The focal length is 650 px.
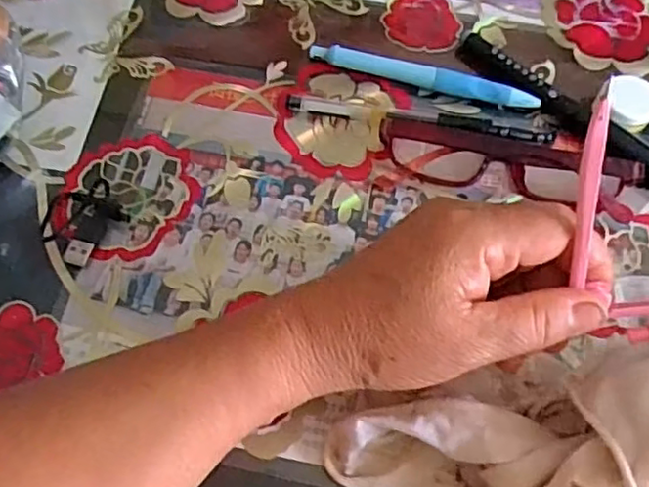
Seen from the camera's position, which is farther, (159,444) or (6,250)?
(6,250)

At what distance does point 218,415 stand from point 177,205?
0.455 feet

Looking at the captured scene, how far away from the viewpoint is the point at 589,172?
0.225 meters

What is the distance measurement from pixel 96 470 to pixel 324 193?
185 mm

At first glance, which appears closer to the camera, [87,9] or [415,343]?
[415,343]

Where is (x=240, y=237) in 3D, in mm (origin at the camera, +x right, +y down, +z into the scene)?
(-43, -3, 333)

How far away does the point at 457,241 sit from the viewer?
235mm

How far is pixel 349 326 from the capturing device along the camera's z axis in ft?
0.783

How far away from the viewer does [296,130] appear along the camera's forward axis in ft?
1.186

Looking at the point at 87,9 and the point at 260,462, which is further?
the point at 87,9

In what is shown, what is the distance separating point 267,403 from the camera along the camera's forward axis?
242mm

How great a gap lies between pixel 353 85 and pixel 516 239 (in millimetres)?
175

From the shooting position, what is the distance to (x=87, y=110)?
0.361 metres

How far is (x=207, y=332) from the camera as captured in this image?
0.828ft

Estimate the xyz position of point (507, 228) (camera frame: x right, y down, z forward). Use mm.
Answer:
(65, -5, 235)

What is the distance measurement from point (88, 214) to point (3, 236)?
11.4 centimetres

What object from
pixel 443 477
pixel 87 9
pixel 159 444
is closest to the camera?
pixel 159 444

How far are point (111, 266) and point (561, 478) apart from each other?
220 mm

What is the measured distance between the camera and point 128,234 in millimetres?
327

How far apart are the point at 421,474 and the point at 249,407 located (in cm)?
9.1

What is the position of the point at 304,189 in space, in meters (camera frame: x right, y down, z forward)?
(-0.011, -0.029, 0.348)

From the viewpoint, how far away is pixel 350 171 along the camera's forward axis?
0.355 meters

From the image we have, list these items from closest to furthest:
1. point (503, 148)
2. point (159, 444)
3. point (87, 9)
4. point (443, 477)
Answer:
1. point (159, 444)
2. point (443, 477)
3. point (503, 148)
4. point (87, 9)
